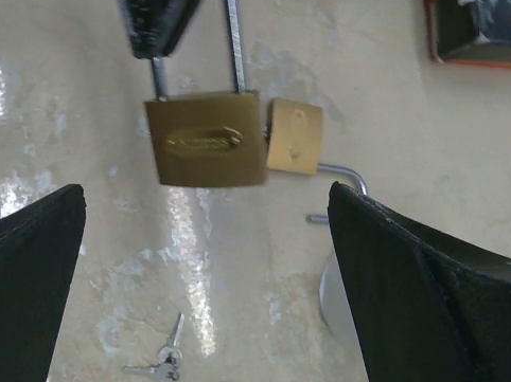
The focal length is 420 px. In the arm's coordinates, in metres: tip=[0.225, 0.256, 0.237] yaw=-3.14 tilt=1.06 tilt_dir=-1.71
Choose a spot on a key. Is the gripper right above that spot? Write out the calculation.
Key: at (170, 353)
Going straight down, the gripper lands at: (146, 204)
Offset right in the picture ≈ 0.023 m
Offset up in the picture ≈ -0.126 m
Picture right, in the arm's axes = (cos(yaw), sin(yaw)) = (cos(-3.14), sin(-3.14)) = (-1.000, -0.002)
Picture up, in the arm's axes = (-sin(yaw), cos(yaw)) = (0.002, -1.000)
Move = offset right × picture right + offset up × picture up = 0.023 × (-1.000, -0.002) + (-0.126) × (0.002, -1.000) = (-0.023, 0.126) m
New position = tip + move = (0.225, 0.256) + (-0.023, 0.126) = (0.202, 0.382) m
Distance to move = √((-0.023)² + 0.126²) = 0.128 m
Lined up (within 0.02 m)? 0.128 ≥ 0.02, so no
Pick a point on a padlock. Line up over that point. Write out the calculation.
Padlock: at (294, 123)
Going straight down, the gripper lands at: (146, 204)
Offset right in the picture ≈ 0.132 m
Offset up in the picture ≈ 0.075 m
Picture right, in the arm's axes = (cos(yaw), sin(yaw)) = (cos(-3.14), sin(-3.14)) = (-1.000, -0.002)
Picture up, in the arm's axes = (-sin(yaw), cos(yaw)) = (0.002, -1.000)
Move = offset right × picture right + offset up × picture up = 0.132 × (-1.000, -0.002) + 0.075 × (0.002, -1.000) = (-0.132, -0.075) m
New position = tip + move = (0.225, 0.256) + (-0.132, -0.075) = (0.093, 0.181) m
Distance to move = √((-0.132)² + (-0.075)²) = 0.152 m
Lined up already (within 0.02 m)? 0.152 ≥ 0.02, so no
